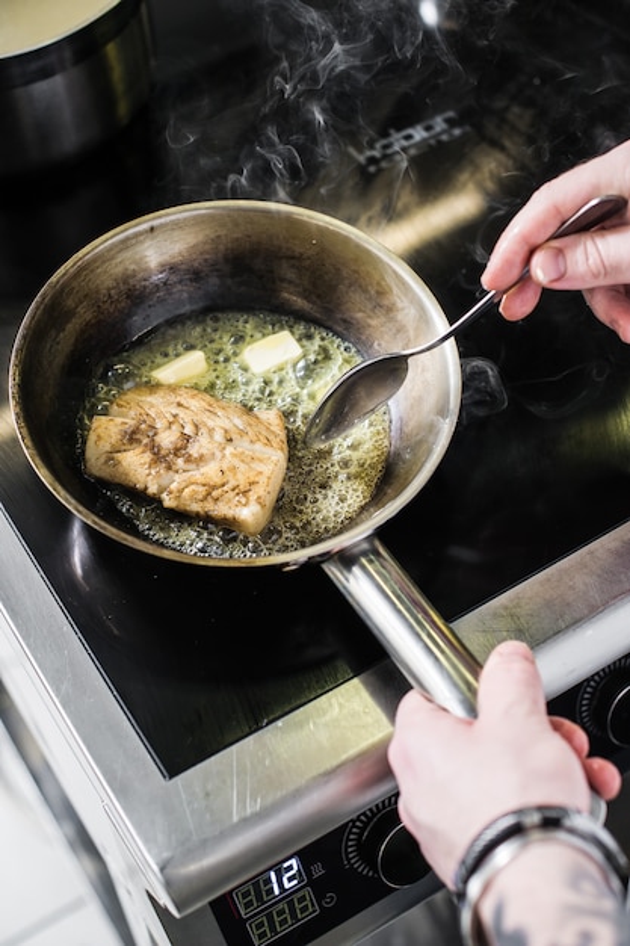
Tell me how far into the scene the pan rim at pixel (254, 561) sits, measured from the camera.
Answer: around 0.730 m
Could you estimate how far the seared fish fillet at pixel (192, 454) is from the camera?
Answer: around 0.818 m
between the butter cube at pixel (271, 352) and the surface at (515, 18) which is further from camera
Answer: the surface at (515, 18)
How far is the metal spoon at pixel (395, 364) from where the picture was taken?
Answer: around 0.826 m
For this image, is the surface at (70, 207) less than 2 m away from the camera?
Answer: yes
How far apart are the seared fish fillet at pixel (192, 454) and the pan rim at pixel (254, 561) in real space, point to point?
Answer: around 0.107 m
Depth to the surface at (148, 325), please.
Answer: around 0.892 m
